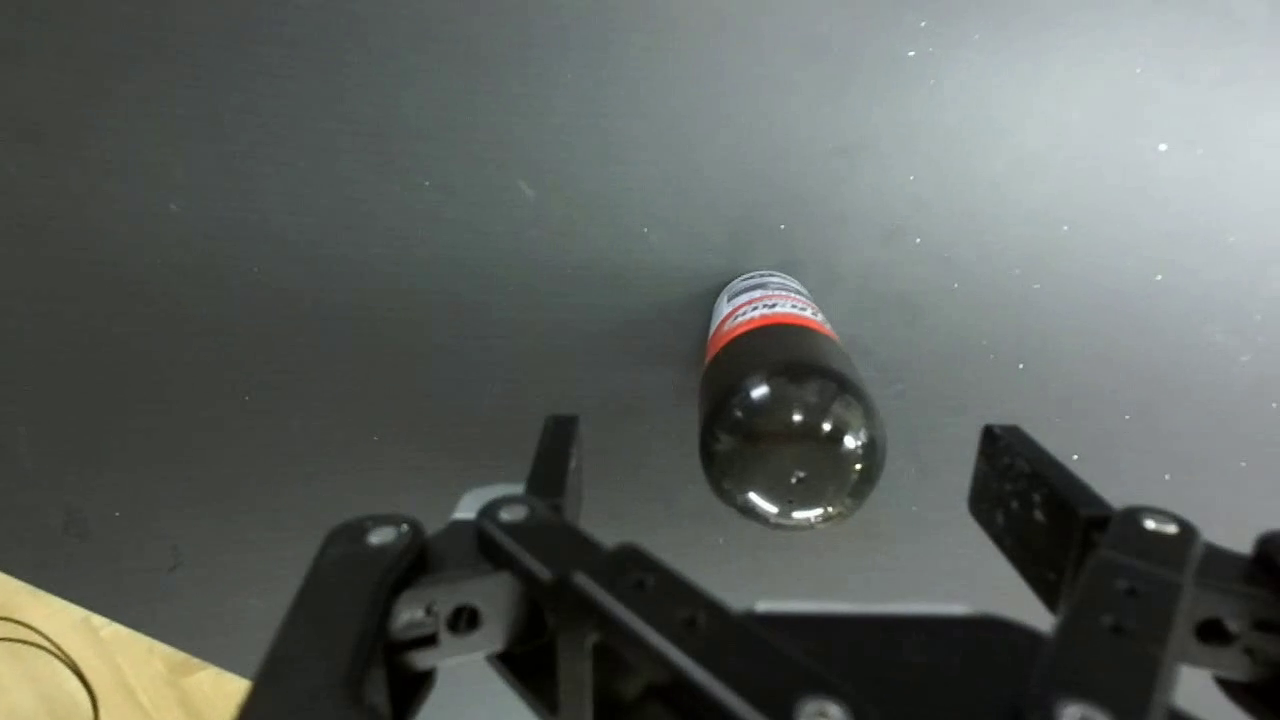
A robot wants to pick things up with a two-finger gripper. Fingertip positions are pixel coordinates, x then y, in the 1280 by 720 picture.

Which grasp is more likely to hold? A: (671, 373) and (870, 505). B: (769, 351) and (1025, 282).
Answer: A

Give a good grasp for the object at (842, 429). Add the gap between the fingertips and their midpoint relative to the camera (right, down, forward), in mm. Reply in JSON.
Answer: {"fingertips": [[666, 437], [906, 389]], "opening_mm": 75, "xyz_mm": [43, 16, 227]}

